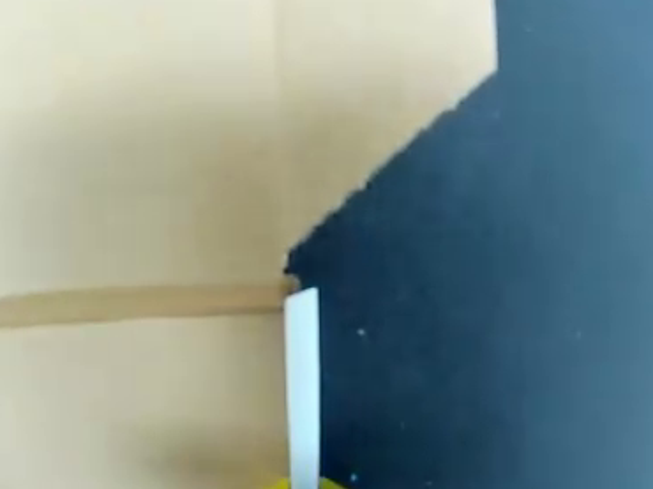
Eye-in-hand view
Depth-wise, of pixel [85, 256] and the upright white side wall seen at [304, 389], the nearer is the upright white side wall seen at [304, 389].
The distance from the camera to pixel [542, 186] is 12 cm.
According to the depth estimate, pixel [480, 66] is 13 cm from the camera.
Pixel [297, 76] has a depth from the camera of 12 cm.
